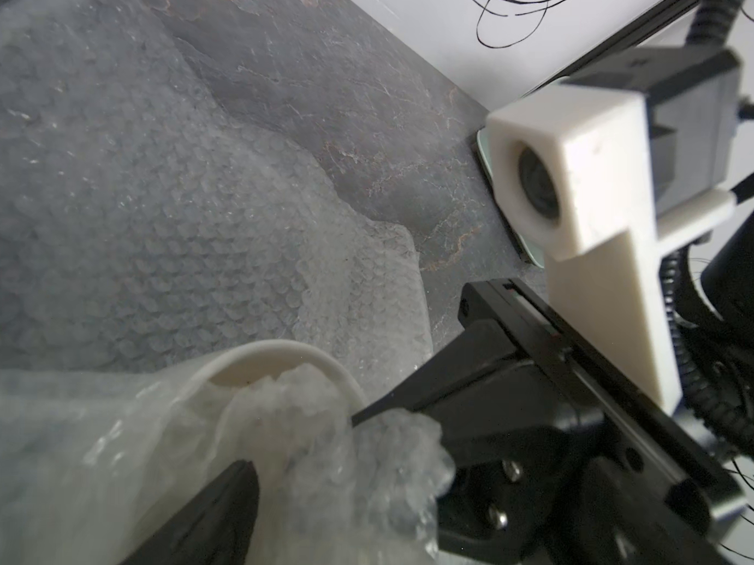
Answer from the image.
### To grab the bubble wrap seen at (121, 231), do I steer left or right? Use a full sentence.
From the hand's current position, the bubble wrap seen at (121, 231) is to the left.

### wrist cam: the bubble wrap seen at (121, 231) above or below the jaws' center line, how far
I need it in cm. Use a full sentence.
The gripper's vertical error to the bubble wrap seen at (121, 231), expressed in its own frame, is 2 centimeters up.

### What is the remaining forward travel for the fingers to reach the bubble wrap seen at (121, 231), in cm? Use a full sentence.
The forward distance from the fingertips along the gripper's axis to the bubble wrap seen at (121, 231) is 10 centimeters.

